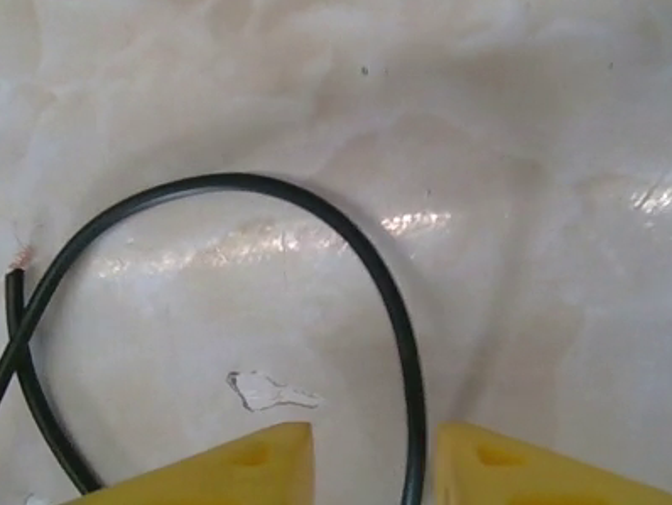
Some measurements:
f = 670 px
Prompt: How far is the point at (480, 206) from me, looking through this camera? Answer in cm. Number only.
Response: 10.9

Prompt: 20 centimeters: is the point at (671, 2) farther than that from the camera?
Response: no

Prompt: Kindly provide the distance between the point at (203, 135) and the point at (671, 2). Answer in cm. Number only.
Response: 8.1

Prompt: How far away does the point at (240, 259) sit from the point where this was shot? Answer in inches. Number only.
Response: 4.7

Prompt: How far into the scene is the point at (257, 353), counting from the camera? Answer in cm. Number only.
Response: 12.1

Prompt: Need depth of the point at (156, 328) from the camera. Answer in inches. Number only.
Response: 4.9

